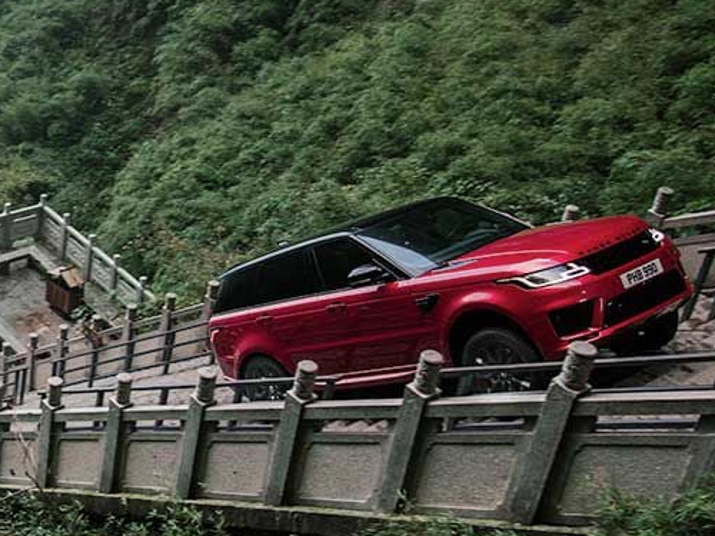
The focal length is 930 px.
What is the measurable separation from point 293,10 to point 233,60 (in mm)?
2415

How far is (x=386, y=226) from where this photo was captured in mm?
8495

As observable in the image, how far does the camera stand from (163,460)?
363 inches

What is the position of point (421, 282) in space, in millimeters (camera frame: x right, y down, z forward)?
(526, 118, 7685)

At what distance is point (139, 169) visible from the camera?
24143 millimetres

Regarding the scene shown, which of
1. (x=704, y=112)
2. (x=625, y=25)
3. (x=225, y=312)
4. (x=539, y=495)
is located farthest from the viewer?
(x=625, y=25)

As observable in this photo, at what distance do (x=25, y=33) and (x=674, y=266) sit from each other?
28093mm

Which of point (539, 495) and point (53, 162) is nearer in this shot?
point (539, 495)

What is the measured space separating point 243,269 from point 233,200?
10595mm

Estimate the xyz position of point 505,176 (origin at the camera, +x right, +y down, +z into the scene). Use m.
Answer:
(2.43, -1.50, 15.27)

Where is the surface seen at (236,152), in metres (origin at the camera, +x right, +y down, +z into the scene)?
(-2.86, -2.74, 22.26)

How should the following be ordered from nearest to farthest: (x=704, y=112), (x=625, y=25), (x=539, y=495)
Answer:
(x=539, y=495) < (x=704, y=112) < (x=625, y=25)

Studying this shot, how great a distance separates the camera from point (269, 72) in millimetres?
25272

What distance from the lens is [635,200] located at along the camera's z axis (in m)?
13.1

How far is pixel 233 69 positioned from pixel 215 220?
784 centimetres

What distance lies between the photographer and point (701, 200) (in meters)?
12.2

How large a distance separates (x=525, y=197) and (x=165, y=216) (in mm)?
9557

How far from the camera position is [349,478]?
744cm

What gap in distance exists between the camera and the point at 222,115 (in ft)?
79.4

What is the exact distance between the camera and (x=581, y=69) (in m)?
17.3

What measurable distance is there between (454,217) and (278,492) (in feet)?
9.57

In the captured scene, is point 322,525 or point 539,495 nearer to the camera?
point 539,495

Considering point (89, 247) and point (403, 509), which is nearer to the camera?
point (403, 509)
